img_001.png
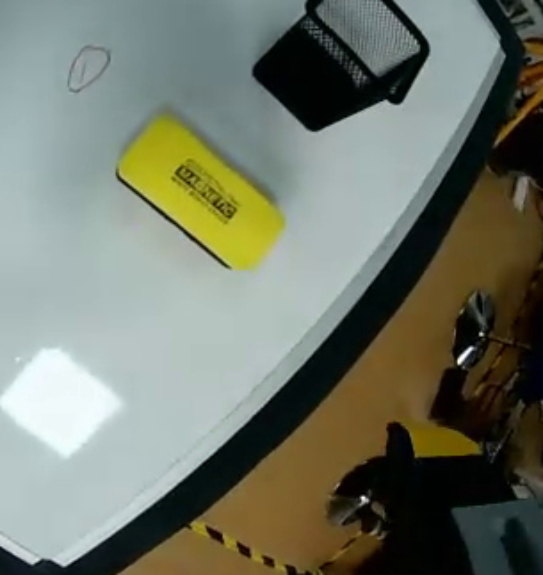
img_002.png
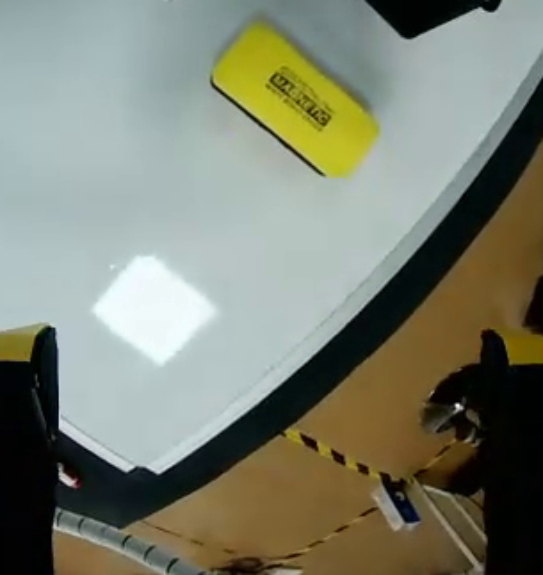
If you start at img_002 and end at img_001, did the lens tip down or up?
up
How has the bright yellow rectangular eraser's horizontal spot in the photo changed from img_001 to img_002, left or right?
right
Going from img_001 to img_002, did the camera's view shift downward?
yes
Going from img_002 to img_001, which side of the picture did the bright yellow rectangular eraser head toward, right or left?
left
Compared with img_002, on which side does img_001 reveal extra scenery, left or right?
right
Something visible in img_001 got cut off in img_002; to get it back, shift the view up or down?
up
